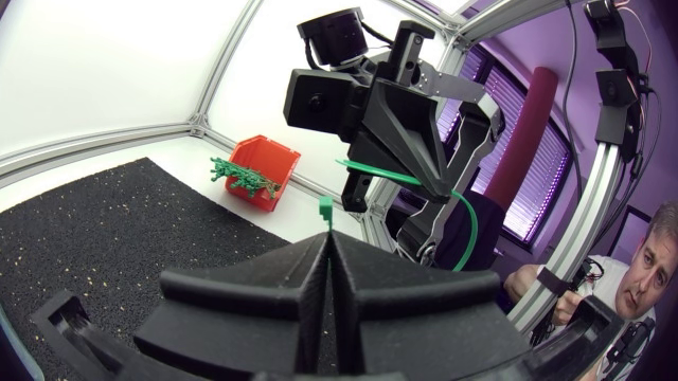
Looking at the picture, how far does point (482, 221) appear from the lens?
0.95 meters

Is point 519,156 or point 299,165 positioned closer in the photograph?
point 299,165

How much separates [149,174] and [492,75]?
10.340ft

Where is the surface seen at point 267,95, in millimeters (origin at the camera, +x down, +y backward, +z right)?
(-268, -787, -214)

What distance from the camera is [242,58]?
0.76 m

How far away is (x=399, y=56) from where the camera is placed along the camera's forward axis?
5.93 inches

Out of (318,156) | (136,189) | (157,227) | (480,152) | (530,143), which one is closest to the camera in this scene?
(157,227)

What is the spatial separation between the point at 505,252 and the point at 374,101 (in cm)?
349.6

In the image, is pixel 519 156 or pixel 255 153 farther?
pixel 519 156

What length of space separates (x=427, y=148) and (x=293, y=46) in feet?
2.49

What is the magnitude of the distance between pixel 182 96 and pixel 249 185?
498mm

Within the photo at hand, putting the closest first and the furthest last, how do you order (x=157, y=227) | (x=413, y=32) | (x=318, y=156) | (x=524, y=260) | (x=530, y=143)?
(x=413, y=32) < (x=157, y=227) < (x=318, y=156) < (x=530, y=143) < (x=524, y=260)

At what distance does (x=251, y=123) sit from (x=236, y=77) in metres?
0.18

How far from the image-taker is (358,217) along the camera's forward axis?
802 millimetres

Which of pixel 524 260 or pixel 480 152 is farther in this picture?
pixel 524 260

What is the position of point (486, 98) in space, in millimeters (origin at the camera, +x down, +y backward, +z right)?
(-144, -381, 308)

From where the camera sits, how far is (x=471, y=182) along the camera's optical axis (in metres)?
1.82

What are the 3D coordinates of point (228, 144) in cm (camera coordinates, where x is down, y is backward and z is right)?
(-10.0, -79.5, -35.7)

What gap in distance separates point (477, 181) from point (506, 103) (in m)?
1.06

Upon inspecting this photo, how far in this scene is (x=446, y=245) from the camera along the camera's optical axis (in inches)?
37.71

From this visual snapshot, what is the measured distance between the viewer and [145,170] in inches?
15.78

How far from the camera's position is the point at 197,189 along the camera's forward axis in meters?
0.48

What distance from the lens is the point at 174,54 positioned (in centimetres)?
50.9
